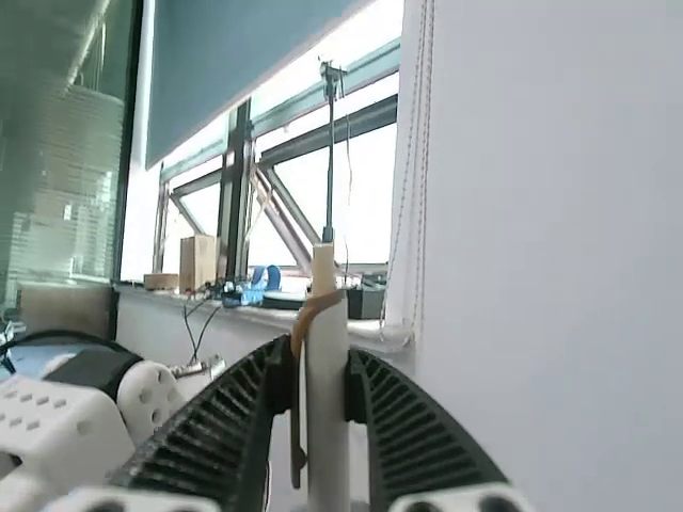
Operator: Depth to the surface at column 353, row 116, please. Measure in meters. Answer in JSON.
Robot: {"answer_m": 1.12}
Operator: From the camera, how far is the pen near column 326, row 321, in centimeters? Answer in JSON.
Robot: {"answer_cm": 12}
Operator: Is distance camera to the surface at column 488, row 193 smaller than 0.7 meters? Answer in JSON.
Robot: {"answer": true}
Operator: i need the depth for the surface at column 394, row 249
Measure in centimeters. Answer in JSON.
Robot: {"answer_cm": 72}
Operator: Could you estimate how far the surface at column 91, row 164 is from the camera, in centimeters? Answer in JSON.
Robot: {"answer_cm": 213}
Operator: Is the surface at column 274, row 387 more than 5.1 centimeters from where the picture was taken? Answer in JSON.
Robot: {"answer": true}
